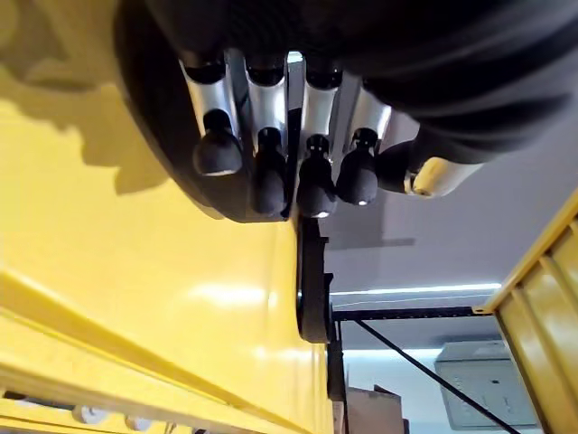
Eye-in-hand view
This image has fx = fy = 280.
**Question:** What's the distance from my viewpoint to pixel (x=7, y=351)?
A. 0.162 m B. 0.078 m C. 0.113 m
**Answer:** B. 0.078 m

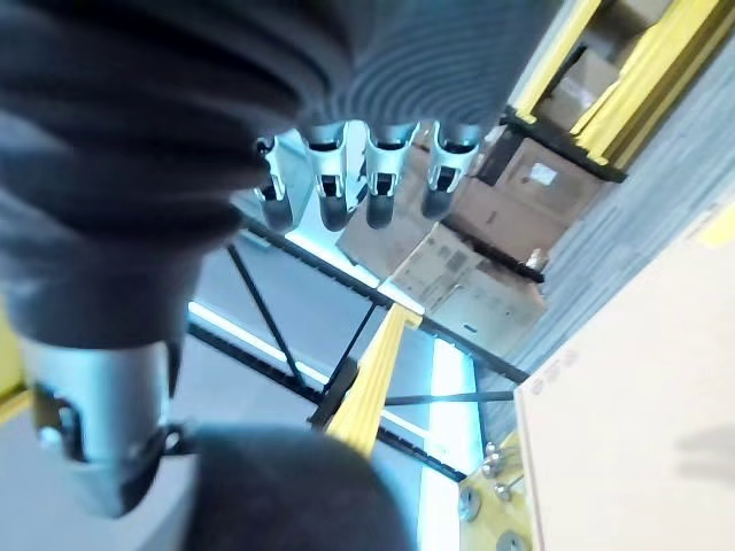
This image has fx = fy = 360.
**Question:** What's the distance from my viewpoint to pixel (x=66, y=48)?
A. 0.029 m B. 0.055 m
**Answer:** B. 0.055 m

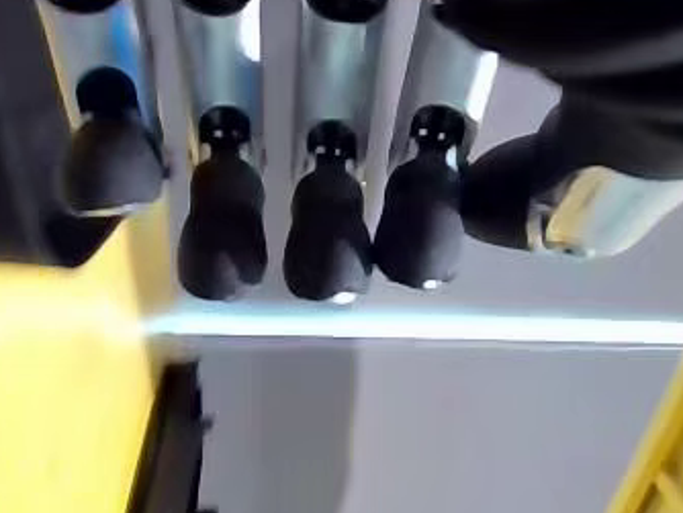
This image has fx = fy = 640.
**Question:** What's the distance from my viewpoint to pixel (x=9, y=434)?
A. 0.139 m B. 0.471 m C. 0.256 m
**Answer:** C. 0.256 m

